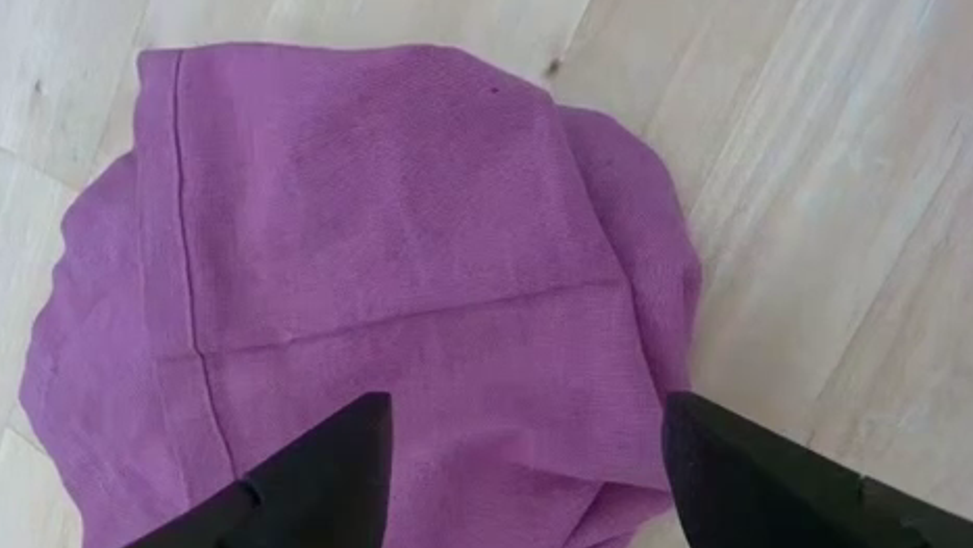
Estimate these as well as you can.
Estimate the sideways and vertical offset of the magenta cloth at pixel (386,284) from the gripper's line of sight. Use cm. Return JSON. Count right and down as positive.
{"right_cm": -3.1, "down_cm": -0.5}
